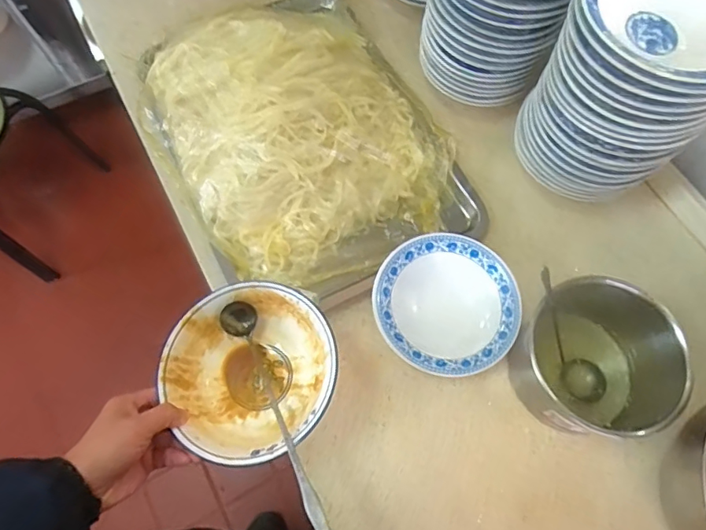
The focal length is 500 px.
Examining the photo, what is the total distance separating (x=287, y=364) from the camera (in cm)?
50.0

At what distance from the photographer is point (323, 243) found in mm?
627

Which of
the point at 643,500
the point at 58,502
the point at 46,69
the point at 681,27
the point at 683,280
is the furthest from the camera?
the point at 46,69

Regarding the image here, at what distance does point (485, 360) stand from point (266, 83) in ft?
1.39

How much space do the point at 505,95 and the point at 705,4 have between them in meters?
0.23

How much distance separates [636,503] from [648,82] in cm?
43.2

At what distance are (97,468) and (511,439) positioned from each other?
41.4 centimetres

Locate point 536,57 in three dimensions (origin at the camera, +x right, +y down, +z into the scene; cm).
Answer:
(21.7, -24.6, 59.0)

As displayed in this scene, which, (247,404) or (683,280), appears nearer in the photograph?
(247,404)

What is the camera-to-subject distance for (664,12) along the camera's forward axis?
0.48 metres

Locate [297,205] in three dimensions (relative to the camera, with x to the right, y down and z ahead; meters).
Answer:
(-0.069, -0.074, 0.618)

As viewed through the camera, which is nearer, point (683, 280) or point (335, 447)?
point (335, 447)

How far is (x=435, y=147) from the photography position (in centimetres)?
67.4

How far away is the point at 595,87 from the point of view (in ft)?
1.59

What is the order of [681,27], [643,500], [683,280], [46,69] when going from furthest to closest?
[46,69]
[683,280]
[643,500]
[681,27]

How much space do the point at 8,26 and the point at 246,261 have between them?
161.5 cm

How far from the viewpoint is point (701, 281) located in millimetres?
665

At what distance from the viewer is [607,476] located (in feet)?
1.83

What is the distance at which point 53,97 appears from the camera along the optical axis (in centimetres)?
148.6

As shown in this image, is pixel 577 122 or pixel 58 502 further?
pixel 577 122

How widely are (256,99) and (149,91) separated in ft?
0.57

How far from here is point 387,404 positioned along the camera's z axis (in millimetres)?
581

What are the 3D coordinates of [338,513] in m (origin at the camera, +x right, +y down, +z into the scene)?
(-0.016, 0.261, 0.537)
